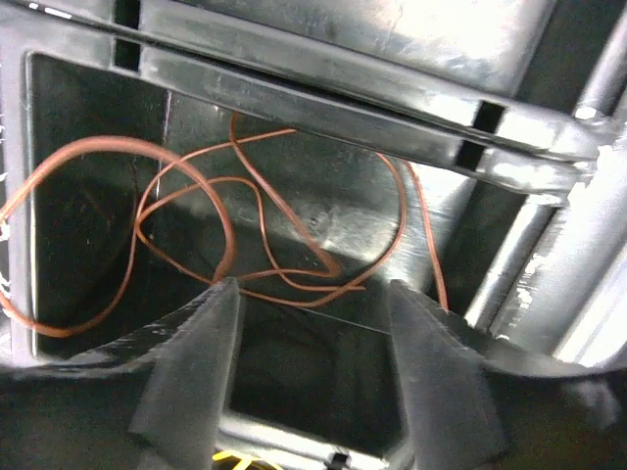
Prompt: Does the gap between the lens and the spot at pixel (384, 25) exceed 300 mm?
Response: No.

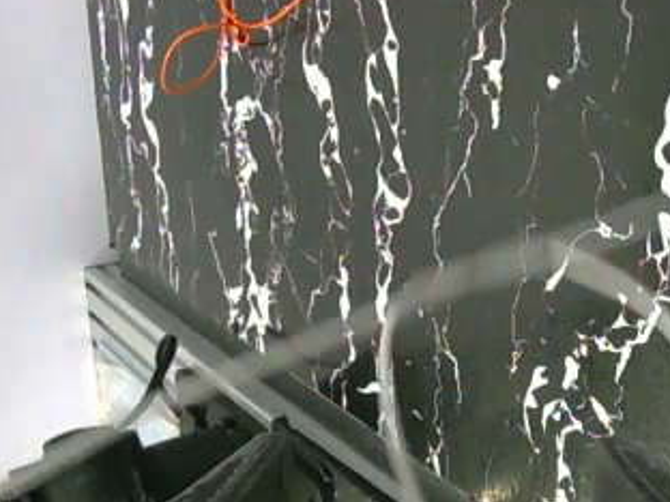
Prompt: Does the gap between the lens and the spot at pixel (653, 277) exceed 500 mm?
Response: No.

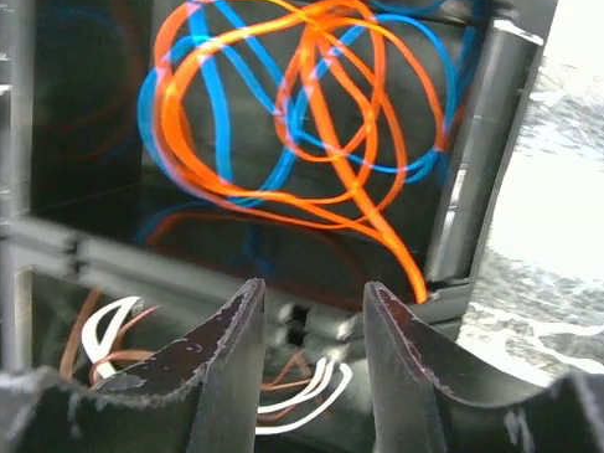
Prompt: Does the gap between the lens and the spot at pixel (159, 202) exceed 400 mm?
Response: No.

